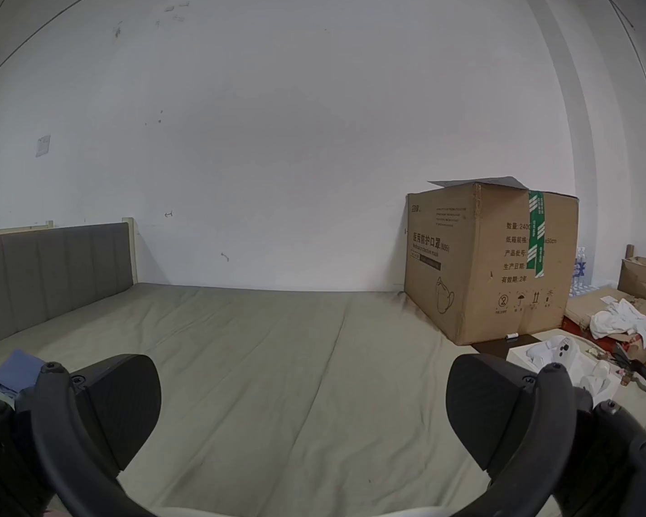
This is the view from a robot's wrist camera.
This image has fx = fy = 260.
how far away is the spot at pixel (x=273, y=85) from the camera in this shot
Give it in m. 1.113 m
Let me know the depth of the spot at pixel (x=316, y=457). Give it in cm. 34.5 cm
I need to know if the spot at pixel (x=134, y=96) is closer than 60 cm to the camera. nope
